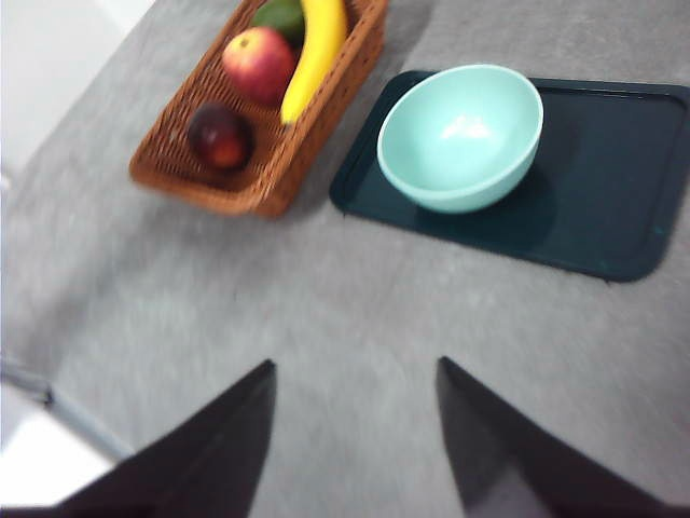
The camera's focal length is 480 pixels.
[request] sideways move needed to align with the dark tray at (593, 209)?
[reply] Right: 0.168 metres
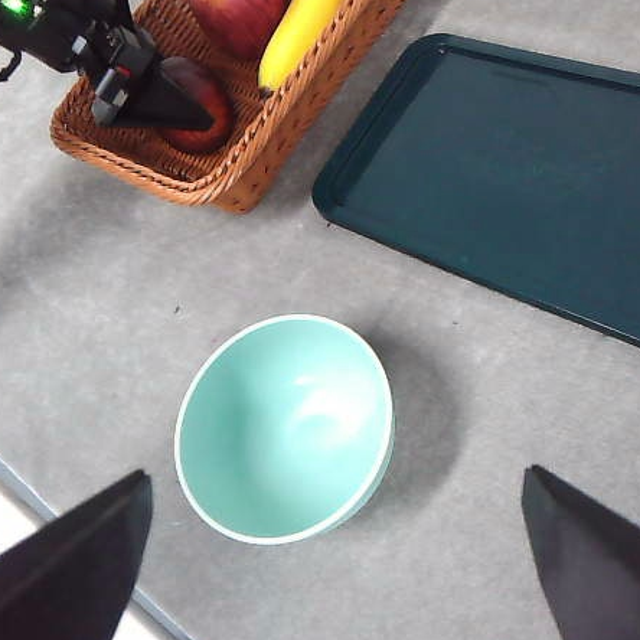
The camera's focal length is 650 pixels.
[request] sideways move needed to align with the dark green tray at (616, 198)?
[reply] Right: 0.158 metres
